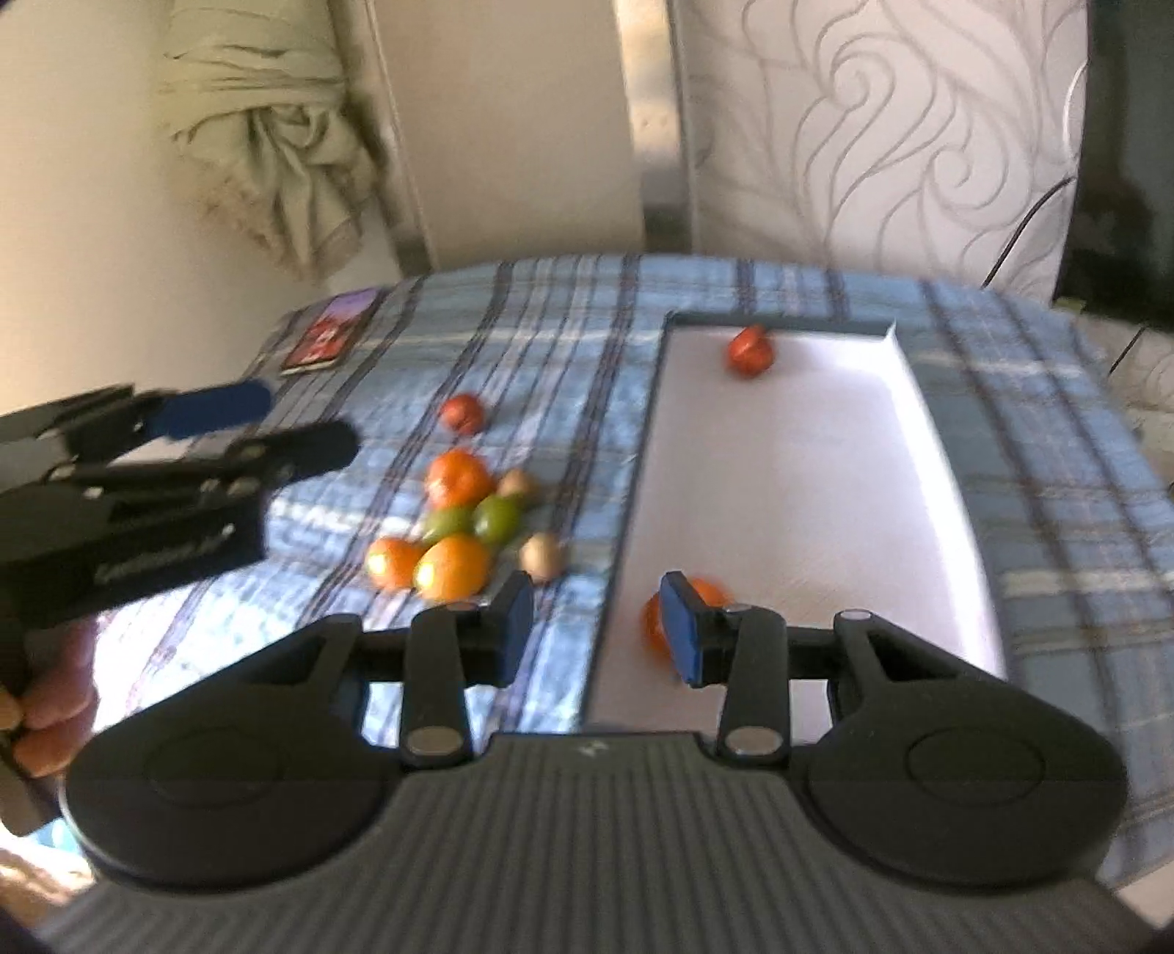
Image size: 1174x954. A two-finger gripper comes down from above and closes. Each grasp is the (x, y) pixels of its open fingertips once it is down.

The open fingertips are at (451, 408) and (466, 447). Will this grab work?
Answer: Yes

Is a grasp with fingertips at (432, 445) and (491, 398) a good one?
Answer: Yes

